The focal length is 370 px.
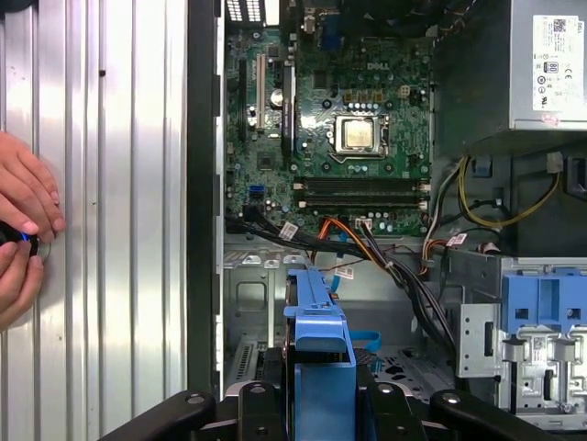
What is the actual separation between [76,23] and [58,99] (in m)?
0.10

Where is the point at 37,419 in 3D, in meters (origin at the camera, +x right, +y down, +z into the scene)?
(-0.316, 0.240, 0.446)

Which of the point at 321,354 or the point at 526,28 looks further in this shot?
the point at 526,28

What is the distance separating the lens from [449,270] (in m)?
0.38

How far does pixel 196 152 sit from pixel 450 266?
10.95 inches

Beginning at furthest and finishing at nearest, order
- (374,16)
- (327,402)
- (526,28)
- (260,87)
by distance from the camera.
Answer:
1. (260,87)
2. (374,16)
3. (526,28)
4. (327,402)

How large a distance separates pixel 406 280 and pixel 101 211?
36.9 centimetres

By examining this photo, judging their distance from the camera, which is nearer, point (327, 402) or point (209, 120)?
point (327, 402)

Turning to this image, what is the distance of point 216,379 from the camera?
0.942 feet

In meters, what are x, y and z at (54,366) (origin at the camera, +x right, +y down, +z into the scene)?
(-0.295, 0.174, 0.446)

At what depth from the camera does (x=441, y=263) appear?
0.38 metres

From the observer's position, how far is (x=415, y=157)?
434 mm

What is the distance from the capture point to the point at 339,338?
12.5 centimetres

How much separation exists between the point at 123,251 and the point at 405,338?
0.37 m

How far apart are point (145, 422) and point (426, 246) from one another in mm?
382

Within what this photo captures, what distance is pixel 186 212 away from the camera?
27.5 cm

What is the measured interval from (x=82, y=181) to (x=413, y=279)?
406 millimetres

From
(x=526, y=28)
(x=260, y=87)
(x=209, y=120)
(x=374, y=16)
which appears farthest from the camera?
(x=260, y=87)

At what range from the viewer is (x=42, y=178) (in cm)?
42.6

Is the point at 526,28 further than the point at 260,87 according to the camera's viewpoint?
No

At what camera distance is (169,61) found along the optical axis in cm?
44.7

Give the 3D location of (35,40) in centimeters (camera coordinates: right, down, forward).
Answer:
(-31.6, -22.8, 44.3)

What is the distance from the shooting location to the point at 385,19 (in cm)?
35.7
